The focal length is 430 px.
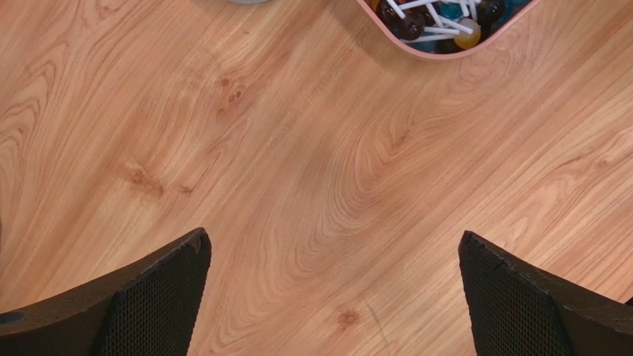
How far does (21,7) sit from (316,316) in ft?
0.95

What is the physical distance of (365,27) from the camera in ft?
0.84

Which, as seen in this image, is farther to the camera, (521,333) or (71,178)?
(71,178)

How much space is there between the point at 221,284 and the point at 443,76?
0.673ft

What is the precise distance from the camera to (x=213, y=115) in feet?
0.94

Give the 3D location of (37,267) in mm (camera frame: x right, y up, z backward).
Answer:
(-214, -69, -336)

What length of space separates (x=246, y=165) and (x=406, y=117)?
10.9cm

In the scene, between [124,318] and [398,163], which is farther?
[398,163]

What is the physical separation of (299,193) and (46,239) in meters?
0.20

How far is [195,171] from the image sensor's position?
29.5 cm

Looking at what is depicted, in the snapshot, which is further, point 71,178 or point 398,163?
point 71,178

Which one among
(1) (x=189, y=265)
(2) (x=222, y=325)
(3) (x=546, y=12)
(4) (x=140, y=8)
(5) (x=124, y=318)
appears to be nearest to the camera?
(5) (x=124, y=318)

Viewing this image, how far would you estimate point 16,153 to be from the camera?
321 millimetres

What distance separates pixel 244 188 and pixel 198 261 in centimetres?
15.5

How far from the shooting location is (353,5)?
25.5 cm

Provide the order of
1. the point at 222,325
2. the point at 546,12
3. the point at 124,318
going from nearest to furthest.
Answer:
the point at 124,318 < the point at 546,12 < the point at 222,325

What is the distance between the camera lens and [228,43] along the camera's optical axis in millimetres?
274

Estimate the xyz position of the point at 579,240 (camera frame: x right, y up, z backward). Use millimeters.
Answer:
(162, -39, -255)

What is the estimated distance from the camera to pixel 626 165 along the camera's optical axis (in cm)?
24.1

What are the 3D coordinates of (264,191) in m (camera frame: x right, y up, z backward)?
(-0.034, -0.009, -0.289)

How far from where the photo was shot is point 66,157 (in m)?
0.31

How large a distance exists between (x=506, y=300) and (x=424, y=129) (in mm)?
169

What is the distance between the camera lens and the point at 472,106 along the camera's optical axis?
0.828 ft
